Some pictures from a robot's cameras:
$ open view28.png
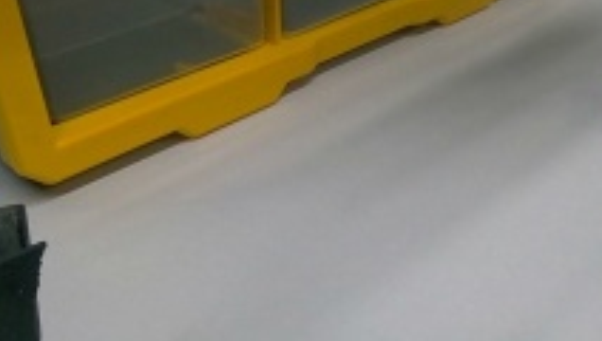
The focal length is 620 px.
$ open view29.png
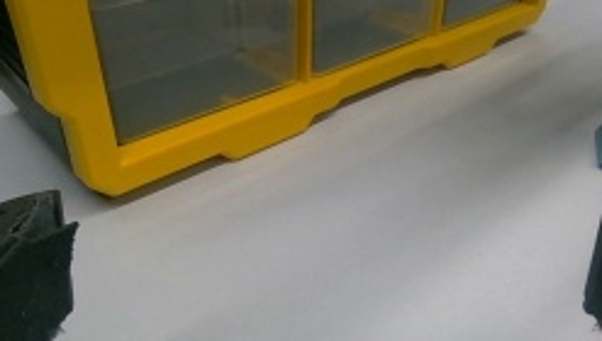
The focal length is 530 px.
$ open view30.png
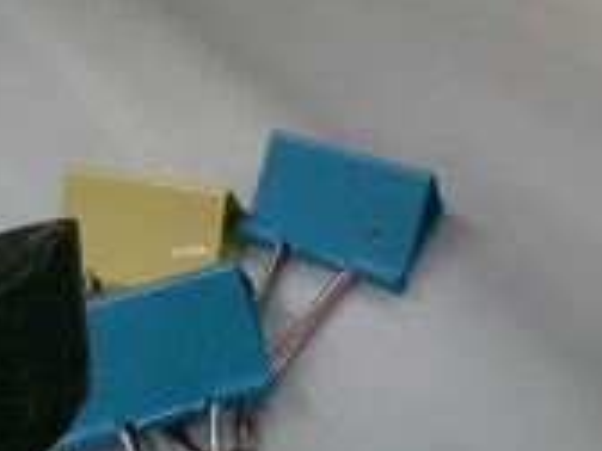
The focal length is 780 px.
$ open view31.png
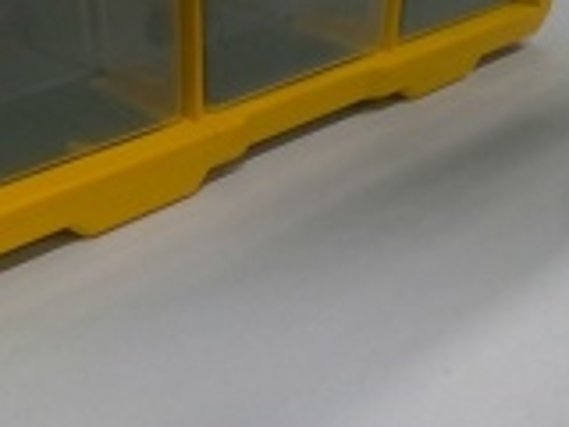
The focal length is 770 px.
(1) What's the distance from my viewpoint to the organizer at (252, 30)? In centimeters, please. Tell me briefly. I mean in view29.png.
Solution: The organizer at (252, 30) has a depth from the camera of 27.0 centimeters.
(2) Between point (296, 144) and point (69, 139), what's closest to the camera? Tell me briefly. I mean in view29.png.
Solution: Between point (296, 144) and point (69, 139), the lens is nearest to point (69, 139).
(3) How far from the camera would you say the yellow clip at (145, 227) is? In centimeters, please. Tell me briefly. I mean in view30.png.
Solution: The distance from the camera to the yellow clip at (145, 227) is 18.2 centimeters.
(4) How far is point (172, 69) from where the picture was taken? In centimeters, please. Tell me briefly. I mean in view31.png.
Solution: Point (172, 69) is at a depth of 28.9 centimeters.
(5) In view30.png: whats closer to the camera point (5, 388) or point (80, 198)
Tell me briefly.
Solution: Between point (80, 198) and point (5, 388), the nearer to the camera turns out to be point (5, 388).
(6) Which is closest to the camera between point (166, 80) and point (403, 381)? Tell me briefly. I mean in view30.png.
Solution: Of point (403, 381) and point (166, 80), the one nearer the lens is point (403, 381).
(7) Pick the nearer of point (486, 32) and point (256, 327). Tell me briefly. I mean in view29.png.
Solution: Looking at point (486, 32) and point (256, 327), the camera sits closer to point (256, 327).
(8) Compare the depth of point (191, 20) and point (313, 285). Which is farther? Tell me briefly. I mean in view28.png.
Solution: When point (191, 20) and point (313, 285) are compared by camera distance, the farther is point (191, 20).
